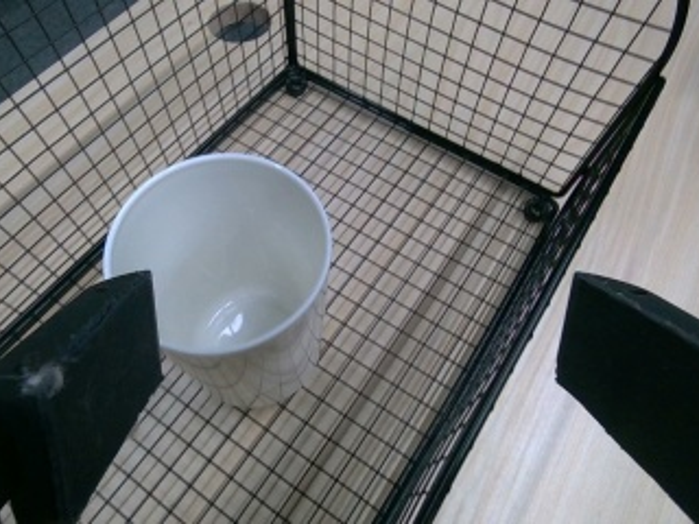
Between the spot at 49,125 and the spot at 167,367, the nearer to the camera turns out to be the spot at 167,367.
Depth-wise, of the spot at 378,374 and the spot at 374,162, the nearer is the spot at 378,374.
Along the camera's viewing axis, the spot at 46,287 is 25.4 cm out.
The Euclidean distance from the spot at 49,125 to the spot at 36,284 measures 12.1 cm.
